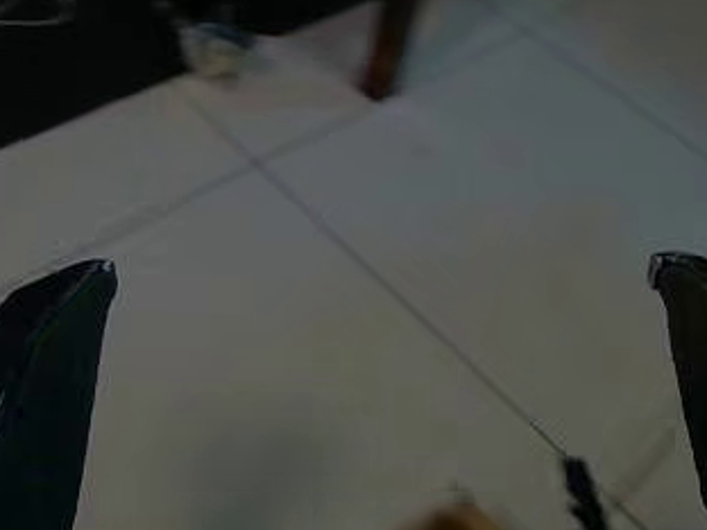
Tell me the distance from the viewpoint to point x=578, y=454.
about 92.8 centimetres

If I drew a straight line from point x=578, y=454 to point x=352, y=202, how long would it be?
about 36.7 centimetres

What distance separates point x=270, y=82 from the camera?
about 117.9 centimetres

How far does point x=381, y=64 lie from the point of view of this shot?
about 114.2 centimetres

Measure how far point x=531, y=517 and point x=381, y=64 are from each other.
about 56.1 centimetres

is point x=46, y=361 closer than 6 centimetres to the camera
no

